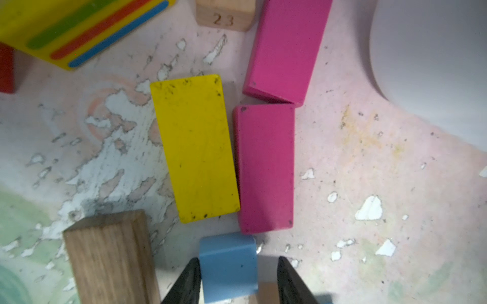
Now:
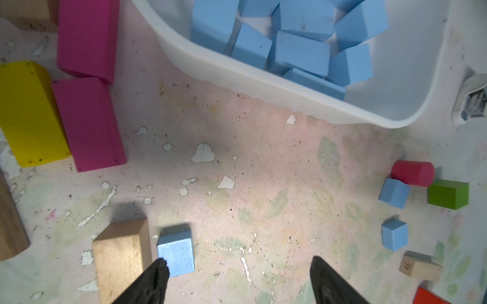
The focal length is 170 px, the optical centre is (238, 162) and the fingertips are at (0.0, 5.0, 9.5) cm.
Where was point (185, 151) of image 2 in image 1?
[351, 204]
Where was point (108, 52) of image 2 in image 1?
[309, 68]
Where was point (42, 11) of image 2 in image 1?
[249, 1]
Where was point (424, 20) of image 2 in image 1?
out of view
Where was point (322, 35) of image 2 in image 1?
out of view
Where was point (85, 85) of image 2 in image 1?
[276, 115]
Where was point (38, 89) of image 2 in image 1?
[221, 118]
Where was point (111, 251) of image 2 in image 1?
out of view
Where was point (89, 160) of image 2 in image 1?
[260, 220]
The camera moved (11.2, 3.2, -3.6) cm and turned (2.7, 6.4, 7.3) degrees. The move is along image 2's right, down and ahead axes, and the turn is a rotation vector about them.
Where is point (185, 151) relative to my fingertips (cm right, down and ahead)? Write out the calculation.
In image 1: (351, 204)
Lens distortion: small
Without the rotation = (351, 204) rotated by (-2.7, -6.4, -7.3) degrees = (331, 197)
Parallax in x = 331 - 185 = 146 px
Pixels from centre = 331 - 238 = 93 px
Depth = (focal length * move right - pixels from centre * move ahead) / parallax = (170 * 11.2 - 93 * (-3.6)) / 146 = (1904 - (-334.8)) / 146 = 2238.8 / 146 = 15.3 cm
Right of the camera = (x - centre x) * depth / focal length = (185 - 238) * 15.3 / 170 = -4.8 cm
Down from the camera = (y - centre y) * depth / focal length = (151 - 162) * 15.3 / 170 = -1.0 cm
From the fingertips = (right, down, depth) - fingertips = (-4.8, -1.0, 15.3) - (0.0, 5.0, 9.5) = (-4.8, -6.0, 5.8) cm
Would the fingertips close on that exact spot? no
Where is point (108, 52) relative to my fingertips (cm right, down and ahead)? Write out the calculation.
In image 1: (309, 68)
Lens distortion: small
Without the rotation = (309, 68) rotated by (-2.7, -6.4, -7.3) degrees = (275, 75)
Parallax in x = 275 - 108 = 167 px
Pixels from centre = 275 - 238 = 37 px
Depth = (focal length * move right - pixels from centre * move ahead) / parallax = (170 * 11.2 - 37 * (-3.6)) / 167 = (1904 - (-133.2)) / 167 = 2037.2 / 167 = 12.2 cm
Right of the camera ~ -9.2 cm
Down from the camera ~ -7.4 cm
From the fingertips = (right, down, depth) - fingertips = (-9.2, -7.4, 12.2) - (0.0, 5.0, 9.5) = (-9.2, -12.4, 2.7) cm
Would the fingertips close on that exact spot? no
